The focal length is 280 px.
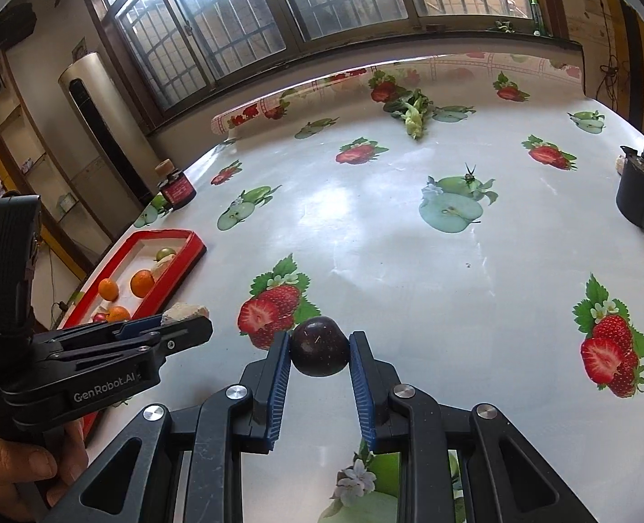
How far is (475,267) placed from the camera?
0.19 meters

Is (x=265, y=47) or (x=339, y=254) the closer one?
(x=339, y=254)

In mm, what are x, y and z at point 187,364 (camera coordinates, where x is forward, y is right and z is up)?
(212, -118, -89)

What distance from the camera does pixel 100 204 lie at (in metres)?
1.64

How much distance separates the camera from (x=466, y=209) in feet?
0.76

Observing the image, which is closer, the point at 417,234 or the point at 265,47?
the point at 417,234

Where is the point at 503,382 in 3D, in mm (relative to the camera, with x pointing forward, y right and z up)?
(126, 106, -70)

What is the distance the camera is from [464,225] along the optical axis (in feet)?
0.72

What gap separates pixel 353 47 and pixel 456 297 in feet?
4.30

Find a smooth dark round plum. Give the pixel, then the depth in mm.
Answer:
[319,353], 106 mm

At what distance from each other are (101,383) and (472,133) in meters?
0.45

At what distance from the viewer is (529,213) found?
20.0 cm

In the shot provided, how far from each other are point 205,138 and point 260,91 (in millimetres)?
593

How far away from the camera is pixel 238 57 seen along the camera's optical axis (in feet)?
4.51

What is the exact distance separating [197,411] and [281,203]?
0.29m

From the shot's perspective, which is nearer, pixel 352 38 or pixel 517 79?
pixel 517 79

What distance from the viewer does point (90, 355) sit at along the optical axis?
0.10m

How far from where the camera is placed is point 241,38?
1263mm
